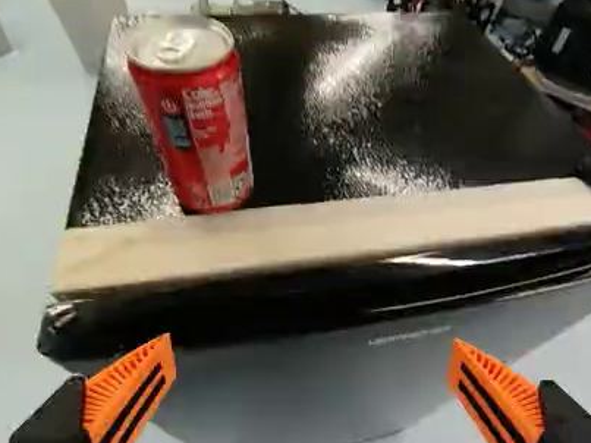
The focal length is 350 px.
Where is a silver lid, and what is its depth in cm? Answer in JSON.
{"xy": [169, 43], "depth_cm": 18.1}
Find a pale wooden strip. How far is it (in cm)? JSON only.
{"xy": [273, 239], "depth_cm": 25.1}
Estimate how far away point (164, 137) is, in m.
0.20
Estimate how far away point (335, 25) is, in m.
0.45
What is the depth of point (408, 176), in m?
0.30
